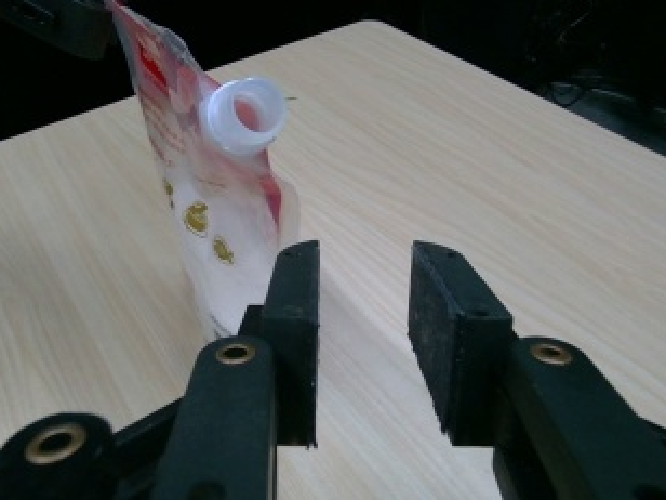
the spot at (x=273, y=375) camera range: 7 cm
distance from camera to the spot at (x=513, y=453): 7 cm
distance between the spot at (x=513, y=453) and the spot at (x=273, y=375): 4 cm
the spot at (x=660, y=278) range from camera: 34 cm
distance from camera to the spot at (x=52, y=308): 31 cm
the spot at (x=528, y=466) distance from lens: 7 cm
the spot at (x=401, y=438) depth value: 26 cm
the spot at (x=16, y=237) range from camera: 36 cm
